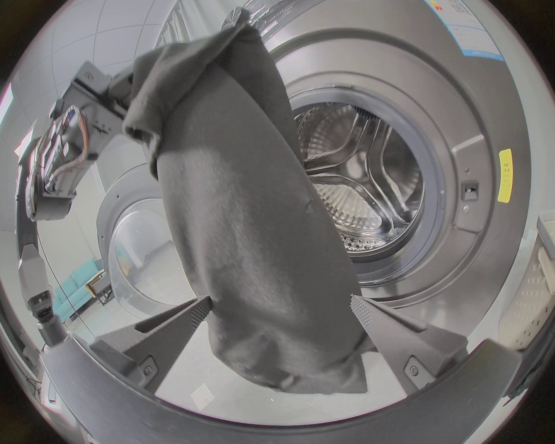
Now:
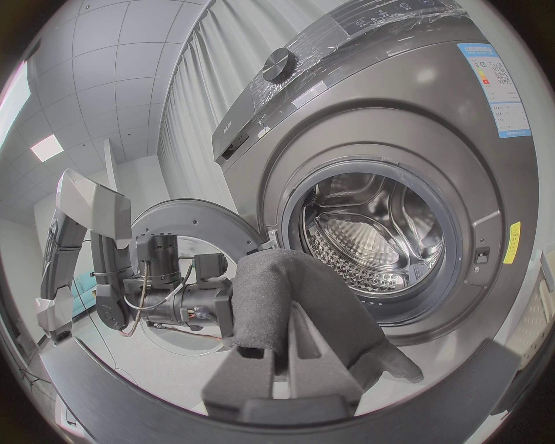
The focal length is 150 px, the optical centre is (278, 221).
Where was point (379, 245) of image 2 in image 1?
[360, 208]
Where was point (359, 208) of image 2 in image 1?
[337, 170]
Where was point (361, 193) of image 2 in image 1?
[338, 153]
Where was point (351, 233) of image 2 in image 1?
[331, 197]
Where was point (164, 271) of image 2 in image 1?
moved
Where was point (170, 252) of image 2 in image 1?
moved
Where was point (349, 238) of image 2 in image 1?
[329, 204]
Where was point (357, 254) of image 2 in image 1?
[338, 219]
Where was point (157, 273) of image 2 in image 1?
moved
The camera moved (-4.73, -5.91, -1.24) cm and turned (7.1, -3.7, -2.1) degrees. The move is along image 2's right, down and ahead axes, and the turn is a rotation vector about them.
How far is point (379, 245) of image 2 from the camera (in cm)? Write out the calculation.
In image 1: (360, 208)
Lens distortion: too large to triangulate
Estimated depth: about 46.9 cm
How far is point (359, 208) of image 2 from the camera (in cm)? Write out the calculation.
In image 1: (337, 170)
Lens distortion: too large to triangulate
Estimated depth: about 47.6 cm
